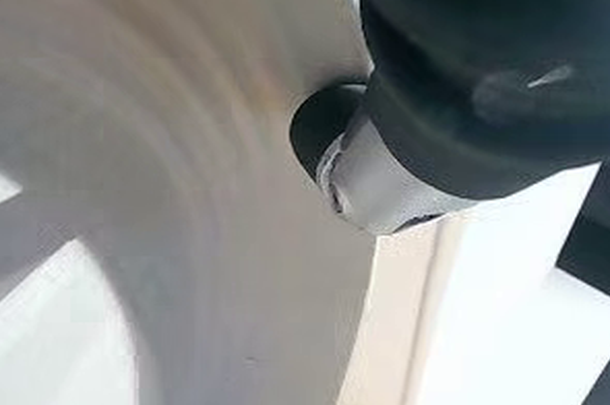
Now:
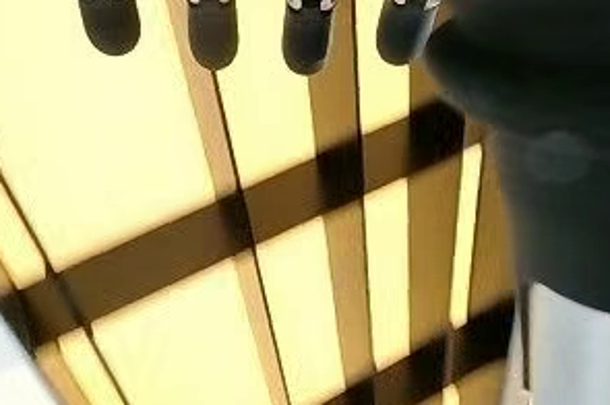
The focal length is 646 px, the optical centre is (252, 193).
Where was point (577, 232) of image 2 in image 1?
on the gripper
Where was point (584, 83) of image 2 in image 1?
on the gripper
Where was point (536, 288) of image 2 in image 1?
on the gripper
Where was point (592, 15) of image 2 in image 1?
on the gripper
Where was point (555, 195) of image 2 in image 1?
on the gripper
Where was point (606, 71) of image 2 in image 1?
on the gripper
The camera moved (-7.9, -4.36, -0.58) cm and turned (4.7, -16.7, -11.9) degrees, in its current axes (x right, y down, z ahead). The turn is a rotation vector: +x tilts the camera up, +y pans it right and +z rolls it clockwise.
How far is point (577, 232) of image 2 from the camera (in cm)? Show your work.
In image 1: it moves with the camera, so can't triangulate
Estimated depth ≈ 6.8 cm
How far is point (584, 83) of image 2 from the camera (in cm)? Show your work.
In image 1: it moves with the camera, so can't triangulate
Estimated depth ≈ 5.9 cm
